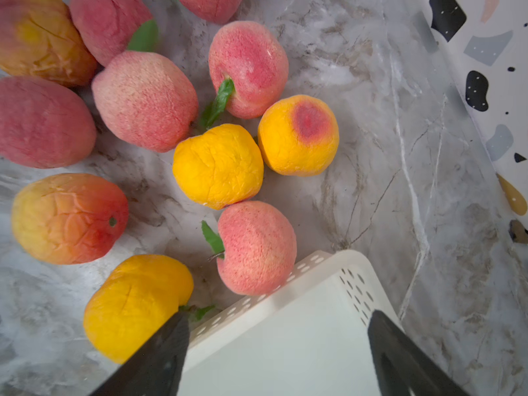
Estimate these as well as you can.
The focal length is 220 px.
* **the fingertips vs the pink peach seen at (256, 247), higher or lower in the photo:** Lower
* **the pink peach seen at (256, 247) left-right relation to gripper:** Left
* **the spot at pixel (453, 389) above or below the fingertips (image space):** Below
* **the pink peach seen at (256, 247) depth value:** 6 inches
